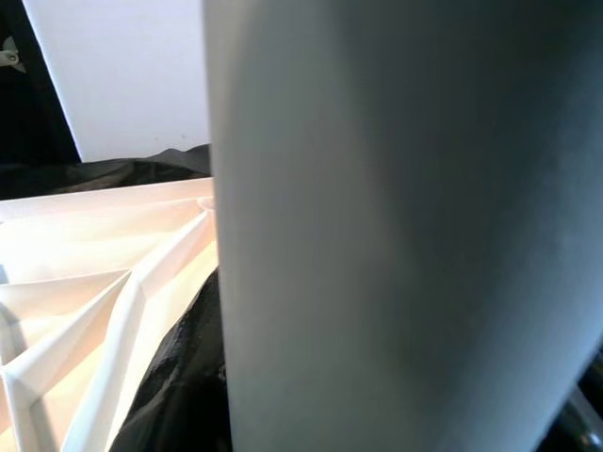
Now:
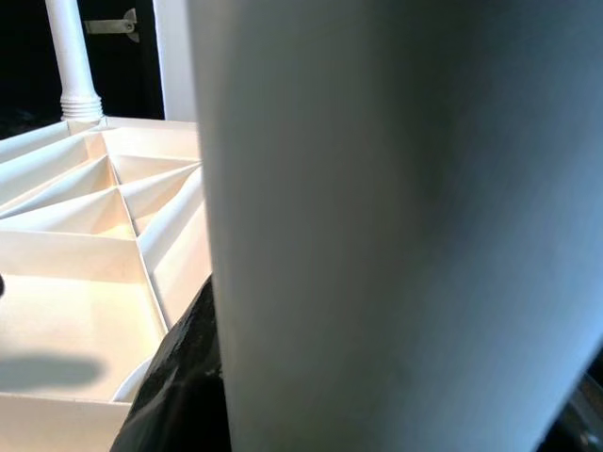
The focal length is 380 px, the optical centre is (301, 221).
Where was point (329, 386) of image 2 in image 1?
out of view
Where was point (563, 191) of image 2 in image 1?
out of view
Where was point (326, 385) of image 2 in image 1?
out of view
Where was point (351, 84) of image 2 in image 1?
out of view
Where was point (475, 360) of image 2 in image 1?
out of view
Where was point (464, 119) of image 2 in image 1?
out of view
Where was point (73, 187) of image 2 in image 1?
out of view
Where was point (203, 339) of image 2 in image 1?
on the gripper
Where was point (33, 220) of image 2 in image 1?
out of view
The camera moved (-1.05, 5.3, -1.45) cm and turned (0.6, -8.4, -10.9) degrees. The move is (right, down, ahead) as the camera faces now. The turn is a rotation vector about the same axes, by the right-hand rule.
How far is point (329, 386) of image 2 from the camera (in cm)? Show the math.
Match in image 1: out of view, so can't triangulate
Depth by eye ≈ 6.2 cm
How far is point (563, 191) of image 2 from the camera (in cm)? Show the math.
Match in image 1: out of view, so can't triangulate
Depth by eye ≈ 5.0 cm
